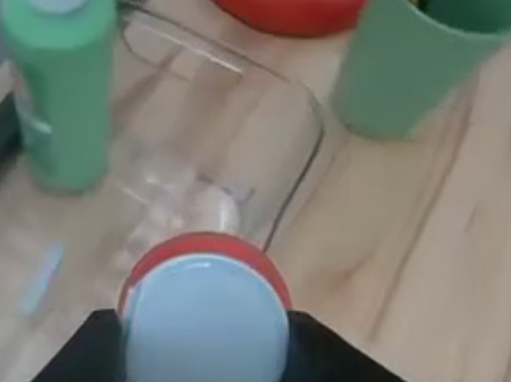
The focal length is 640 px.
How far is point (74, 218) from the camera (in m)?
0.39
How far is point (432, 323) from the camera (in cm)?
38.3
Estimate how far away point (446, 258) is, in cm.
40.2
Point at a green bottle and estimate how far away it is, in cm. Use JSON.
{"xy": [58, 6], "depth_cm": 26.1}
